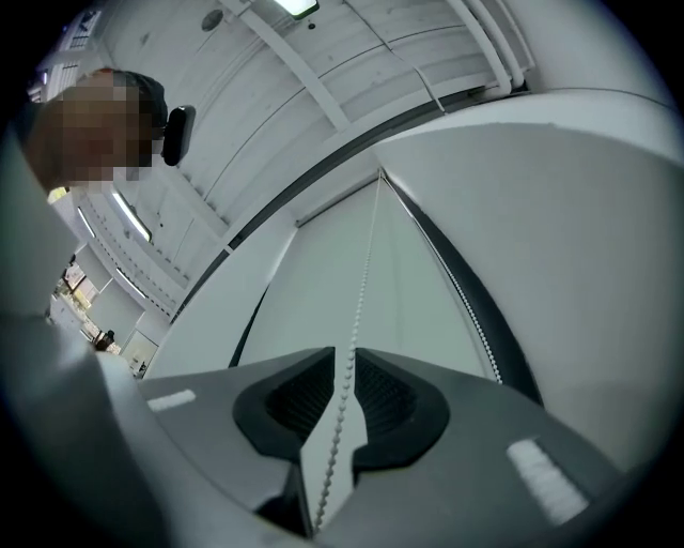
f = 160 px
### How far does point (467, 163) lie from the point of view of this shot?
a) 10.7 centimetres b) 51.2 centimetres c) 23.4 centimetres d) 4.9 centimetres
a

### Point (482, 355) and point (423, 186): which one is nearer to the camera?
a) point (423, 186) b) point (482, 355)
b

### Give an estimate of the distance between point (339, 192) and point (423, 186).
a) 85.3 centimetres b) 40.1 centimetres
a

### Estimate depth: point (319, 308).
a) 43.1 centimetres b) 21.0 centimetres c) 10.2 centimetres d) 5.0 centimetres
a

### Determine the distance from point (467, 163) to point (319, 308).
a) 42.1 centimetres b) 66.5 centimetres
a

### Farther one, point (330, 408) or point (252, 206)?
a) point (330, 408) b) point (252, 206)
b

